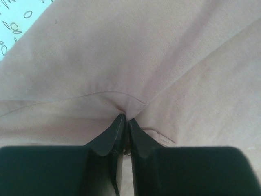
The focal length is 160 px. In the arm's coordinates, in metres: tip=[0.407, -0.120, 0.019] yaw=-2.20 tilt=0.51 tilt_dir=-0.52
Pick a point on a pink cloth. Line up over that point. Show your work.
Pink cloth: at (134, 61)
Where the gripper would land: (125, 118)
Error right in the picture ≈ 0.008 m
Error up in the picture ≈ 0.052 m
Picture right, in the arm's axes = (cos(yaw), sin(yaw)) = (cos(-2.20), sin(-2.20)) = (-0.589, -0.808)
Picture up, in the arm's axes = (-sin(yaw), cos(yaw)) = (0.808, -0.589)
Move = error right × picture right + error up × picture up = 0.008 × (-0.589, -0.808) + 0.052 × (0.808, -0.589) = (0.037, -0.037) m
Goal = tip + move = (0.407, -0.120) + (0.037, -0.037) = (0.444, -0.157) m
Distance to move = √(0.037² + (-0.037)²) = 0.052 m
Lined up before moving (within 0.02 m)? 0.052 ≥ 0.02, so no
